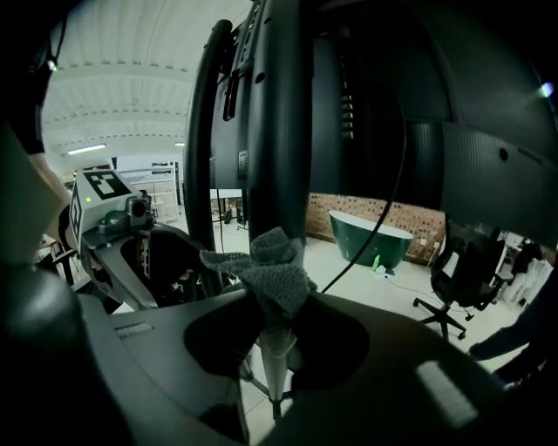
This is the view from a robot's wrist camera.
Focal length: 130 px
The spot at pixel (341, 267) is at a depth of 1.7 m.
Of the grey cloth at pixel (266, 270) and the spot at pixel (315, 205), the camera is closer to the grey cloth at pixel (266, 270).
The spot at pixel (345, 263) sits 1.8 m from the camera.
The spot at pixel (169, 161) sits 3.3 m from the camera.
The z-distance from the camera to the spot at pixel (370, 303) is 1.0 m.
In the comparison between the spot at pixel (363, 213) and the spot at pixel (284, 294), the closer to the camera is the spot at pixel (284, 294).
distance from the grey cloth at pixel (266, 270) to the spot at pixel (315, 205) is roughly 2.7 m
